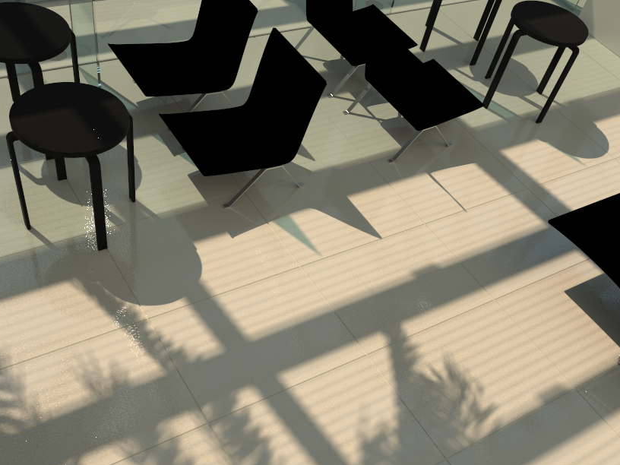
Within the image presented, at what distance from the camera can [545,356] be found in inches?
175

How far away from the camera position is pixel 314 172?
5364 mm

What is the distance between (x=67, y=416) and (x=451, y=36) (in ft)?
18.5

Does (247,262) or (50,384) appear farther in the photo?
(247,262)

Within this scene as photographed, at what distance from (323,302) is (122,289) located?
131cm

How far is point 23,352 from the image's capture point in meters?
3.72

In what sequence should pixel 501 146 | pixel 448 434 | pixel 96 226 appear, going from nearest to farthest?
pixel 448 434, pixel 96 226, pixel 501 146

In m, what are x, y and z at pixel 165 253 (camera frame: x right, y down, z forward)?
(-0.97, 0.14, 4.47)

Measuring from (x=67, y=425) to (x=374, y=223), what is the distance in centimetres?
266

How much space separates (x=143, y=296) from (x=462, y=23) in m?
5.05

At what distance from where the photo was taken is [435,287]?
4.71m

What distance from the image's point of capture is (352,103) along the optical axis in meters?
6.01

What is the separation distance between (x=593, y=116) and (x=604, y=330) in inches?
109

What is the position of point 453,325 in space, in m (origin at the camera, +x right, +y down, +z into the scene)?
(0.97, 0.63, 4.48)

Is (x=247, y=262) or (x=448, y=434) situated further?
(x=247, y=262)

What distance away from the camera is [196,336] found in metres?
4.03

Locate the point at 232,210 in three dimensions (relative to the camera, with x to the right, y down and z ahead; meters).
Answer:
(-0.57, -0.15, 4.89)

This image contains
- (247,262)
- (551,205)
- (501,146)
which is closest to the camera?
(247,262)

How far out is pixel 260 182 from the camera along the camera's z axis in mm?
5164

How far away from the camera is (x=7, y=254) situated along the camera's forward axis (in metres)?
4.22

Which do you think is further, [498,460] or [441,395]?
[441,395]

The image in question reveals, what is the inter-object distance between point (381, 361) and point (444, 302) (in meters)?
0.74

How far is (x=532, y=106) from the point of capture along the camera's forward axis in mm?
6660
